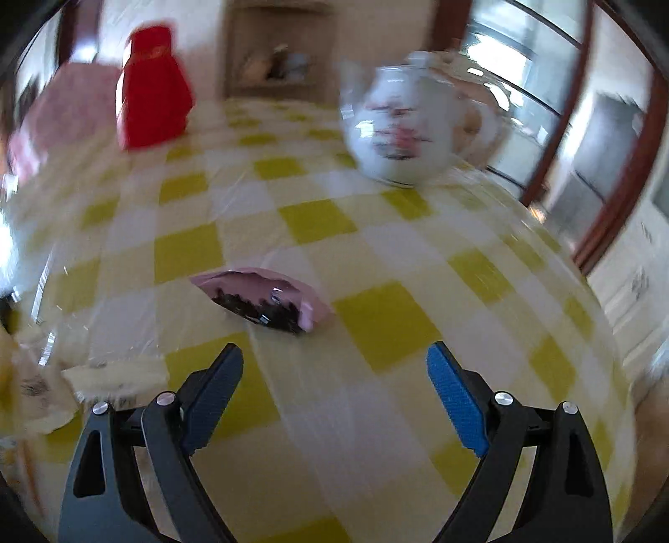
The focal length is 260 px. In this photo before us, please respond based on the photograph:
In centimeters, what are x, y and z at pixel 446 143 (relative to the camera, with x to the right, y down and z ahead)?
(12.2, -14.9, 23.9)

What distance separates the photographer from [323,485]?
0.090m

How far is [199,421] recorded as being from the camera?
6.6 centimetres

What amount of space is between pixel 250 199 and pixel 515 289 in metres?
0.268

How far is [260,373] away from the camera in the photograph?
124 millimetres

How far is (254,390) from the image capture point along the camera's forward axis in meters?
0.118

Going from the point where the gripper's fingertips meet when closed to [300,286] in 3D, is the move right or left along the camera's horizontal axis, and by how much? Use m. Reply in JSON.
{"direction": "left", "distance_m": 0.020}

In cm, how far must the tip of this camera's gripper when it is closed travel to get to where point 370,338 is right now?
2.8

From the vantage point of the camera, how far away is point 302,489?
0.087 meters

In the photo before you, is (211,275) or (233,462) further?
(211,275)

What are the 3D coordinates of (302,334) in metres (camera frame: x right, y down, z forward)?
(-0.019, 0.033, 0.144)

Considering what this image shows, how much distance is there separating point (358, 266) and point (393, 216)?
0.085 meters

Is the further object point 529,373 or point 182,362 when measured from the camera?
point 529,373

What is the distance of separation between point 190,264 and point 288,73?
3.426 feet

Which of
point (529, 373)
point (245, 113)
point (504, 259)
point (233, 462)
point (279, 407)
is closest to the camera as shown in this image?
point (233, 462)

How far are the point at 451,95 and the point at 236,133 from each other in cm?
32.6

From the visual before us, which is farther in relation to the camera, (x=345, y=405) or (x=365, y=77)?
(x=365, y=77)

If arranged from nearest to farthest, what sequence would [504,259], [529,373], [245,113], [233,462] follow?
[233,462] → [529,373] → [504,259] → [245,113]

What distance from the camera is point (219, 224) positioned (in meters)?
0.197

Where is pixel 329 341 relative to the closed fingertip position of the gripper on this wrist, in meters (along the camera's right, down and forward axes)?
(-0.005, 0.000, 0.015)

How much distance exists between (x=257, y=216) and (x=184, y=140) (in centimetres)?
27.3

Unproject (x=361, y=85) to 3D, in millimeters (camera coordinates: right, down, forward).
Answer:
(33, -244, 259)

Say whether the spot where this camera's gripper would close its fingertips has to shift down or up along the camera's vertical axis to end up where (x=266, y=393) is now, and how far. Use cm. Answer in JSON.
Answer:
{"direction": "down", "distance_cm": 2.2}

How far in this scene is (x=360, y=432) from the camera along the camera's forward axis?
0.364 ft

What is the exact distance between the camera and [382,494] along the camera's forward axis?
0.089 m

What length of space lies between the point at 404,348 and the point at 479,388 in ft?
0.242

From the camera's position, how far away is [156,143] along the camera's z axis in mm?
310
